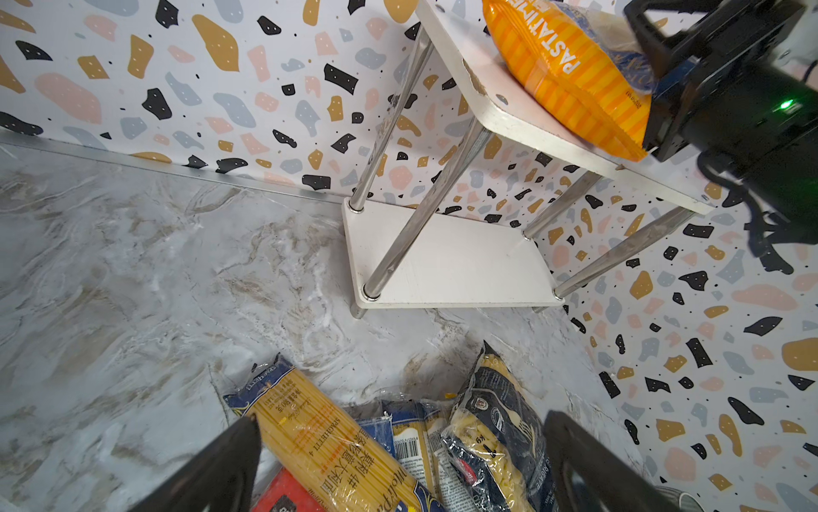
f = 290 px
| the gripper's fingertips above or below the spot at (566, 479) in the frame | above |
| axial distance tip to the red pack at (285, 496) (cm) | 10.5 |
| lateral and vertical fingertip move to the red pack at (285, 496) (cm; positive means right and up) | [-11.9, -23.5] |
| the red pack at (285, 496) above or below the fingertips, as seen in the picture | below |
